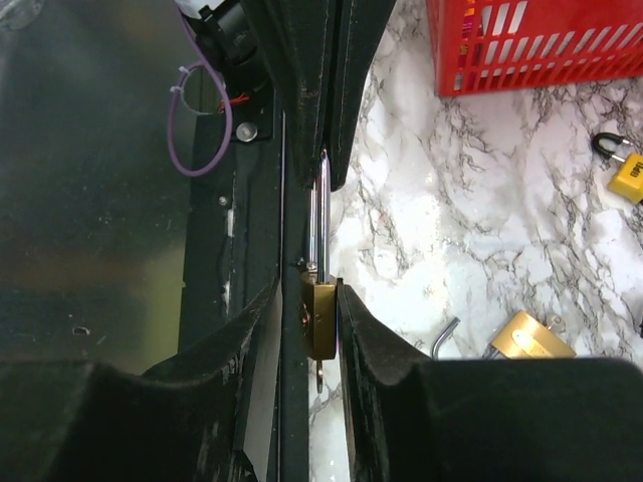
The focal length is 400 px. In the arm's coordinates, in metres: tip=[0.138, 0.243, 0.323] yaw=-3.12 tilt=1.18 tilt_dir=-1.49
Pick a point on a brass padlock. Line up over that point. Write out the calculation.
Brass padlock: pixel (322, 319)
Where the gripper would land: (308, 295)
Offset right in the image ~ 0.007 m
Offset up in the image ~ -0.011 m
Image right, in the arm's axes = (cos(yaw), sin(yaw)) = (cos(-3.12), sin(-3.12)) = (-1.000, -0.022)
Image up, in the arm's axes = (-sin(yaw), cos(yaw)) = (0.022, -1.000)
Move = offset right * image right + offset up * image up = 0.007 * (-1.000, -0.022) + (-0.011) * (0.022, -1.000) = (-0.007, 0.011) m
Goal = tip + move = (0.138, 0.243) + (-0.007, 0.011) = (0.131, 0.254) m
Distance to move = sqrt((-0.007)**2 + 0.011**2) = 0.013 m
Already lined up (within 0.02 m)? 0.013 < 0.02, so yes
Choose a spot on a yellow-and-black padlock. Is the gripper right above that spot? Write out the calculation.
Yellow-and-black padlock: pixel (628, 174)
Where the gripper would land: (308, 295)
Offset right in the image ~ 0.304 m
Offset up in the image ~ 0.169 m
Image right, in the arm's axes = (cos(yaw), sin(yaw)) = (cos(-3.12), sin(-3.12)) = (-1.000, -0.022)
Image up, in the arm's axes = (-sin(yaw), cos(yaw)) = (0.022, -1.000)
Move = offset right * image right + offset up * image up = 0.304 * (-1.000, -0.022) + 0.169 * (0.022, -1.000) = (-0.300, -0.176) m
Goal = tip + move = (0.138, 0.243) + (-0.300, -0.176) = (-0.162, 0.067) m
Distance to move = sqrt((-0.300)**2 + (-0.176)**2) = 0.348 m
Lined up (within 0.02 m)? 0.348 >= 0.02, so no
